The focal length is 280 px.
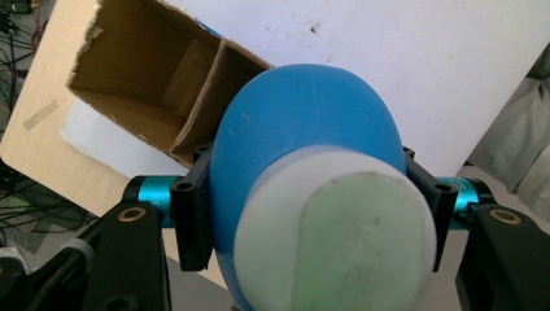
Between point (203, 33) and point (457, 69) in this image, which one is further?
point (457, 69)

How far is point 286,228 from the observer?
0.182 ft

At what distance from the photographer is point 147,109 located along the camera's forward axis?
11.81 inches

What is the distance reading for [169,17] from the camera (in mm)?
257

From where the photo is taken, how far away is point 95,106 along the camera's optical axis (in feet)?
0.716

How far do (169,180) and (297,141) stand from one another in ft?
0.146

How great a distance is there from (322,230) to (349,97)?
0.050 m

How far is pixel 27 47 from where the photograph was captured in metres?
1.072

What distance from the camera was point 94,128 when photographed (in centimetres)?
39.7

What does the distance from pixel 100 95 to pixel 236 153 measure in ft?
0.749

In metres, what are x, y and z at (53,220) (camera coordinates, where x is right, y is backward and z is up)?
(-0.860, -1.084, -0.254)

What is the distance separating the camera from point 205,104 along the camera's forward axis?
0.714ft

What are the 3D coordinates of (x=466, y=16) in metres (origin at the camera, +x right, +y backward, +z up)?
(0.234, -0.342, 0.171)

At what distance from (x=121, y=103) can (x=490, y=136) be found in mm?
544

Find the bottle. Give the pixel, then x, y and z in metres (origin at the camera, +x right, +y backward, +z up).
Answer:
(305, 144), at (0.008, -0.077, 0.003)

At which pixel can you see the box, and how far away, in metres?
[143, 84], 0.321 metres

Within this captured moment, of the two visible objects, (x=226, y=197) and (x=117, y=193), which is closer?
(x=226, y=197)

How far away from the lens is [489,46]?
1.130ft

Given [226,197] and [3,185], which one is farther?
[3,185]
